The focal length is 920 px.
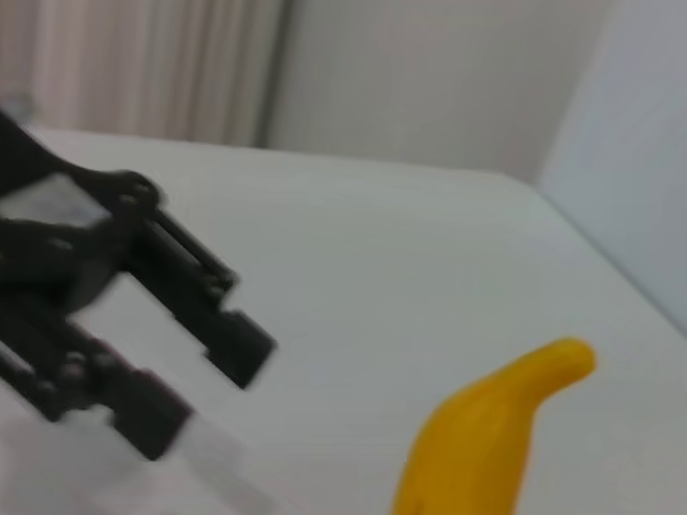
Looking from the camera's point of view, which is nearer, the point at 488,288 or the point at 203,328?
the point at 203,328

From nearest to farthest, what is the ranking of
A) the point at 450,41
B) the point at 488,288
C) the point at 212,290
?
the point at 212,290, the point at 488,288, the point at 450,41

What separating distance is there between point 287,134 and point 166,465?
1.56 metres

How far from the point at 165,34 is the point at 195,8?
78 millimetres

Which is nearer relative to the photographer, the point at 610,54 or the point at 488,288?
the point at 488,288

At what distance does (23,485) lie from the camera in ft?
1.11

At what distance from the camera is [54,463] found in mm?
350

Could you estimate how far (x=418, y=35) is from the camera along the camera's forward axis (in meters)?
1.35

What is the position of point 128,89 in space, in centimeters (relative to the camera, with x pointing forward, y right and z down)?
(182.5, -42.7, -33.5)

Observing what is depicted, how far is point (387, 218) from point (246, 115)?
4.672 feet

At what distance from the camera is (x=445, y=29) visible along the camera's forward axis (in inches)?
50.20

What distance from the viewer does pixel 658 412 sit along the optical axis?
48.5 cm

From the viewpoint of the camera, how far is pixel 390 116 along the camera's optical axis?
1.44 metres

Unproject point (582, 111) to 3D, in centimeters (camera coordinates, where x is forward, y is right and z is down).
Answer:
(67.8, 17.4, -10.6)

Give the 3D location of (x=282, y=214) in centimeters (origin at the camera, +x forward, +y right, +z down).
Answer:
(56.5, -3.7, -2.7)

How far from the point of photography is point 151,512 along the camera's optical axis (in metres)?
0.34

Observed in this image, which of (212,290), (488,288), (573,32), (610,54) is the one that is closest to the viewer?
(212,290)

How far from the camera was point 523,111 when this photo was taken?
3.601ft

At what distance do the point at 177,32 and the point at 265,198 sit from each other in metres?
1.33

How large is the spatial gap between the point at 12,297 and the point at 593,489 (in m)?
0.28

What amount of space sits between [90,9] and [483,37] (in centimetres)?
84.9

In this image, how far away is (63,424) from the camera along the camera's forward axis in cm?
36.8
